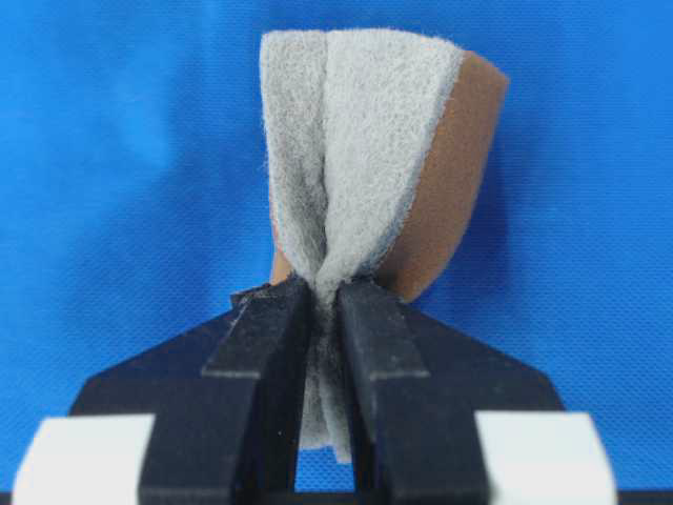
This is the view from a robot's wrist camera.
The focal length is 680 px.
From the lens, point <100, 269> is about 19.7 cm away.
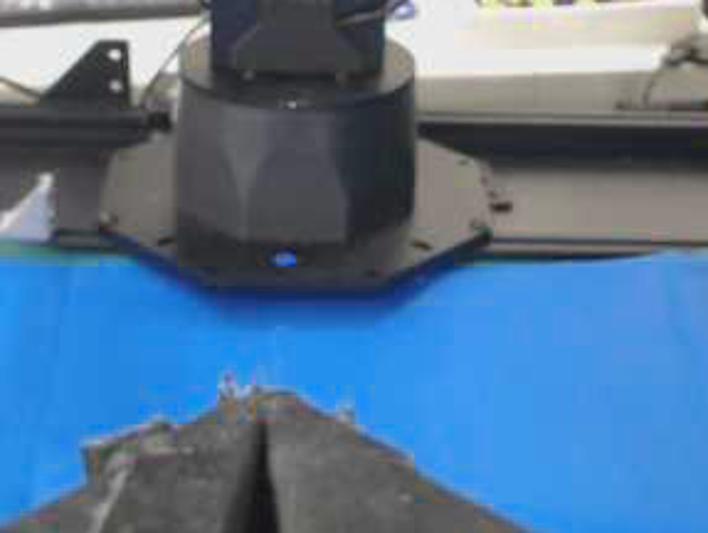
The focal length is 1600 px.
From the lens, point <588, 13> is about 117.8 cm away.
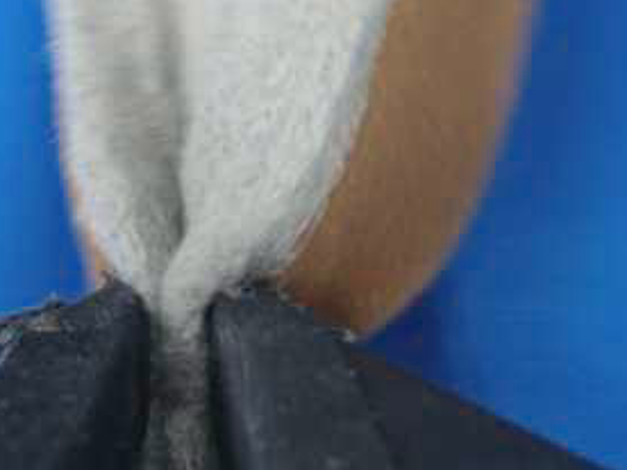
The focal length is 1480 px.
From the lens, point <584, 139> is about 19.5 cm away.
